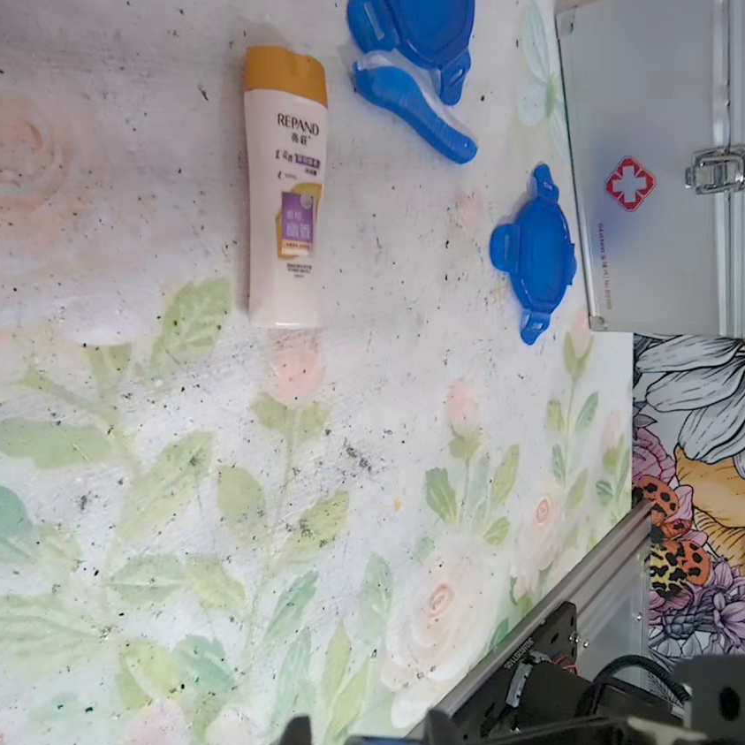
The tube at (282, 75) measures three centimetres across.
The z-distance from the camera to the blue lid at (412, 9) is thirty-four centimetres.
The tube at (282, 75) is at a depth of twenty-seven centimetres.
